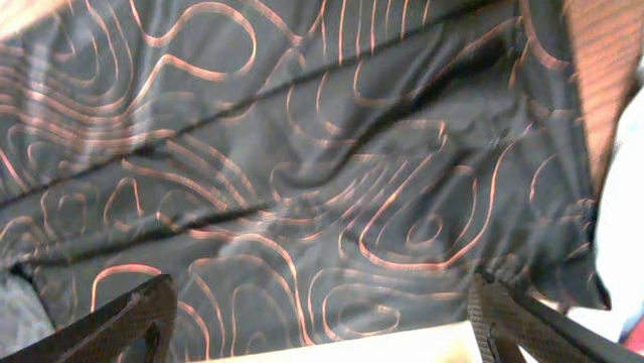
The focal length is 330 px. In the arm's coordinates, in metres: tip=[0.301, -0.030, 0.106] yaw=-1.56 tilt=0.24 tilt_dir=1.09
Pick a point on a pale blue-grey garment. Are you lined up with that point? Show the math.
Pale blue-grey garment: pixel (25, 323)
Where the gripper would land: (359, 178)
Gap right in the picture: about -0.346 m
Gap up in the picture: about -0.189 m
Picture right, in the arm's axes = (cos(yaw), sin(yaw)) = (cos(-1.56), sin(-1.56)) = (0.011, -1.000)
Picture up, in the arm's axes = (-sin(yaw), cos(yaw)) = (1.000, 0.011)
Move = gap right * picture right + gap up * picture up = -0.346 * (0.011, -1.000) + (-0.189) * (1.000, 0.011) = (-0.193, 0.344) m
New position = tip + move = (0.301, -0.030) + (-0.193, 0.344) = (0.108, 0.314) m
Distance to move = sqrt((-0.193)^2 + 0.344^2) = 0.394 m
Lined up (within 0.02 m)? 0.394 >= 0.02, so no
